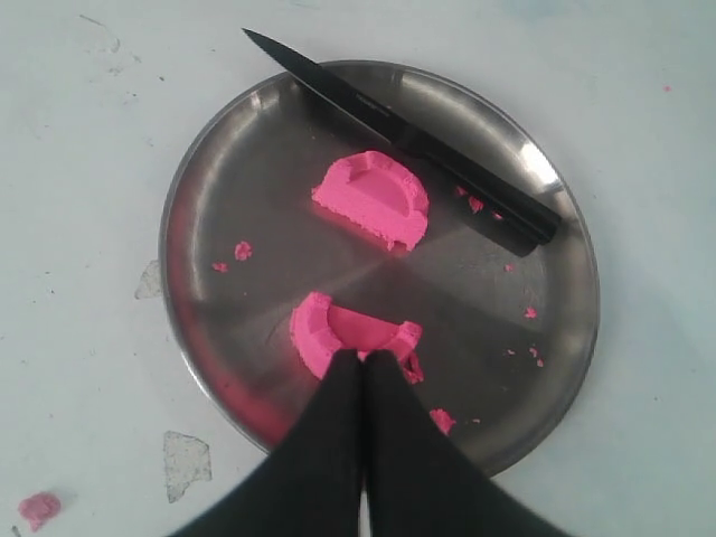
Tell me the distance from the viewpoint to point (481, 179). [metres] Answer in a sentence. From the lens, point (481, 179) is about 0.361 meters away.
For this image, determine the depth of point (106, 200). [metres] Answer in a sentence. Point (106, 200) sits 0.305 meters from the camera.
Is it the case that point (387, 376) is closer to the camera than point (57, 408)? yes
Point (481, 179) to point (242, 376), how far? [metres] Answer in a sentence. The distance from point (481, 179) to point (242, 376) is 0.194 meters.
